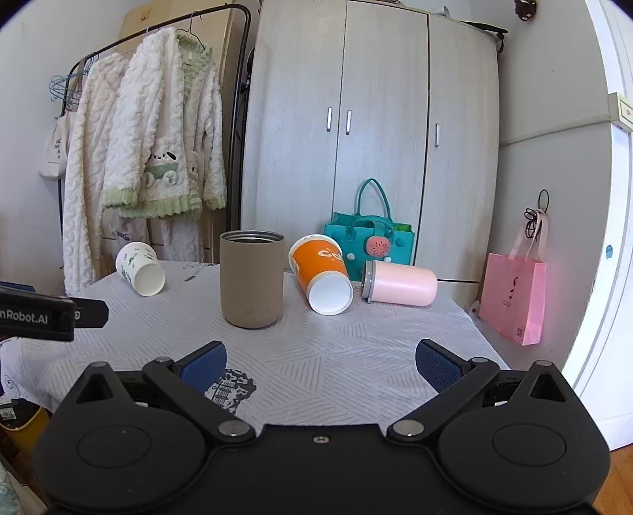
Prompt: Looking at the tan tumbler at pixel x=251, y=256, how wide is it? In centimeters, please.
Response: About 7.1 cm.

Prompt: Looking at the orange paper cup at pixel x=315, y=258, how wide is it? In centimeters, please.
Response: About 6.7 cm.

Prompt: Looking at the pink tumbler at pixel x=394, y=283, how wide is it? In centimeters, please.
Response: About 5.9 cm.

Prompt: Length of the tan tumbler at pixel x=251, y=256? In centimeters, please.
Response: About 11.8 cm.

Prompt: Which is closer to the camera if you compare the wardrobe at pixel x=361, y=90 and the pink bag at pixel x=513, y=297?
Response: The pink bag.

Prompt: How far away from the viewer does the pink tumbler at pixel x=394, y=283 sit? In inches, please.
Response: About 16.6 in.

